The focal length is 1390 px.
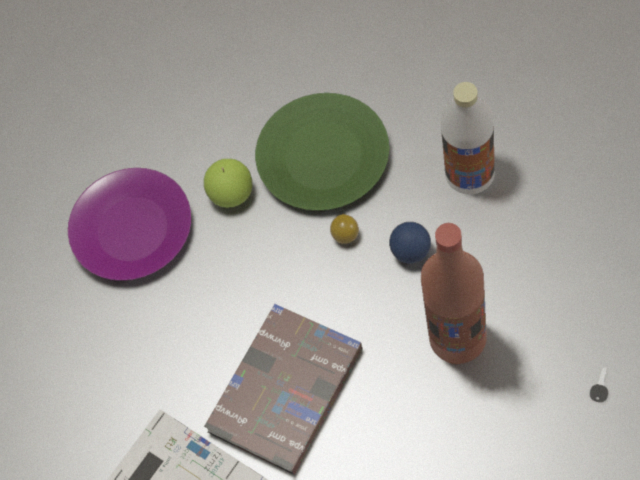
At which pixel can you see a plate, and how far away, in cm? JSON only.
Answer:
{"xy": [129, 223], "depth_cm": 196.6}

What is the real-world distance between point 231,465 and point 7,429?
32.1 cm

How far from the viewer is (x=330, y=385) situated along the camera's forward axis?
1.800m

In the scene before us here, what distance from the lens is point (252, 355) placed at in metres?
1.832

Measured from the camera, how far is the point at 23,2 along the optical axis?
217.1 centimetres

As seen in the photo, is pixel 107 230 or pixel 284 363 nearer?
pixel 284 363

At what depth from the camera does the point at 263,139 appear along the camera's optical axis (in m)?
1.984

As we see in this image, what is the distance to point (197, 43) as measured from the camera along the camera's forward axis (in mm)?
2095

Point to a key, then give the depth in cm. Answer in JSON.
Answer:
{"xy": [599, 389], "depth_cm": 177.4}

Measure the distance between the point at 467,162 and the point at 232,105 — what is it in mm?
388

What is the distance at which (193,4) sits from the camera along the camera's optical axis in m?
2.129

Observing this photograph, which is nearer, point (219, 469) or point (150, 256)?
point (219, 469)

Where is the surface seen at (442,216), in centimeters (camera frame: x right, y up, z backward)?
(16.8, 3.2, -191.5)

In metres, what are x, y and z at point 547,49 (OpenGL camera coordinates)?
(0.329, 0.275, -2.014)

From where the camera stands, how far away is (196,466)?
1.761 m

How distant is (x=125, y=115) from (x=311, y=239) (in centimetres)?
35.5

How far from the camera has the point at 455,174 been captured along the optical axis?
1886mm

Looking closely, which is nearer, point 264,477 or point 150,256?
point 264,477

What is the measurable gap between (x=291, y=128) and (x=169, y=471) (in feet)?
1.745
